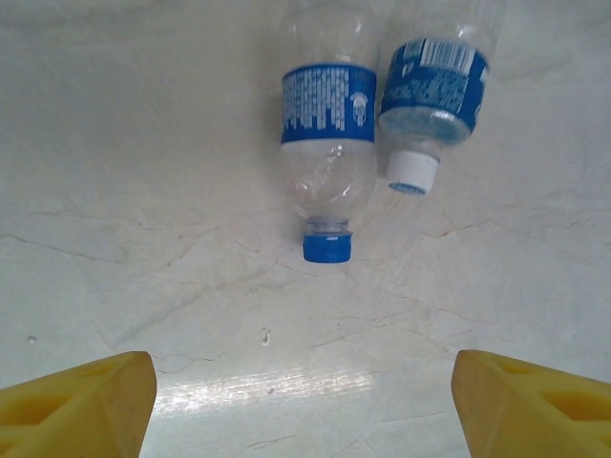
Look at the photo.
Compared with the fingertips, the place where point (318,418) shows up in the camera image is lower.
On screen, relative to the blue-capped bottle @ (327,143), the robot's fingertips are lower.
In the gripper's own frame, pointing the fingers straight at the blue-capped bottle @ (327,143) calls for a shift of 15mm to the right and 24mm up.
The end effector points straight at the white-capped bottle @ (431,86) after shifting 78mm to the right and 52mm up.
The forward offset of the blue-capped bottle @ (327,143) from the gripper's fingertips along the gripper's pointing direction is 139mm.
